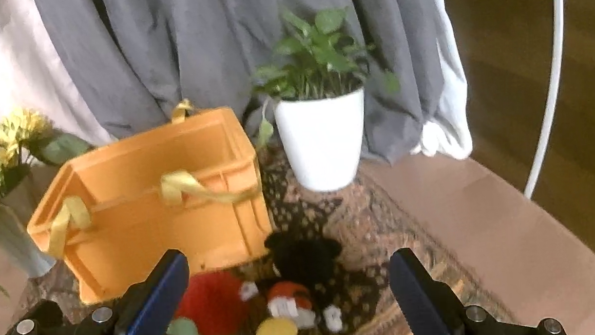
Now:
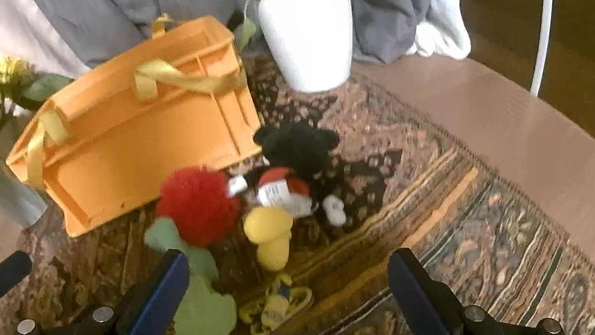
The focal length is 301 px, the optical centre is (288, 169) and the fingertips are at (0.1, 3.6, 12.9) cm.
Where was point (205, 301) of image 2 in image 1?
out of view
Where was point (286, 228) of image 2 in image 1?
out of view
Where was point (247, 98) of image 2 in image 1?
[260, 200]
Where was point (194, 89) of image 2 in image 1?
[215, 200]
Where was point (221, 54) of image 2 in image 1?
[243, 170]
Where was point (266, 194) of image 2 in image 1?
[277, 308]
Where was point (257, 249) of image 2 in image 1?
out of view
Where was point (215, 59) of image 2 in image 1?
[236, 172]
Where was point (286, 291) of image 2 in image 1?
out of view
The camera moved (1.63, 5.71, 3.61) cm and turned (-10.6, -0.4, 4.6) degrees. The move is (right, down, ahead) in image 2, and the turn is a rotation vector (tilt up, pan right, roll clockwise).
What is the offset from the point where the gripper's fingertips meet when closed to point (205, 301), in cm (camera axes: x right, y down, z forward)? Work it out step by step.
Same point in image 1: out of view, so can't triangulate
Depth ≈ 19.6 cm
Right of the camera ≈ -6.0 cm
Down from the camera ≈ 9.5 cm
Offset = (right, down, depth) - fingertips = (-6.0, 9.5, 19.6) - (0.1, 3.6, 12.9) = (-6.1, 5.9, 6.7) cm
Between the fingers? no
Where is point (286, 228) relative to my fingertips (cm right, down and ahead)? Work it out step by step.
Same point in image 1: out of view, so can't triangulate
Depth ≈ 22.1 cm
Right of the camera = (x - centre x) × depth / focal length = (286 - 288) × 22.1 / 301 = -0.1 cm
Down from the camera = (y - centre y) × depth / focal length = (228 - 169) × 22.1 / 301 = 4.3 cm
Offset = (right, down, depth) - fingertips = (-0.1, 4.3, 22.1) - (0.1, 3.6, 12.9) = (-0.2, 0.7, 9.2) cm
Between the fingers? no
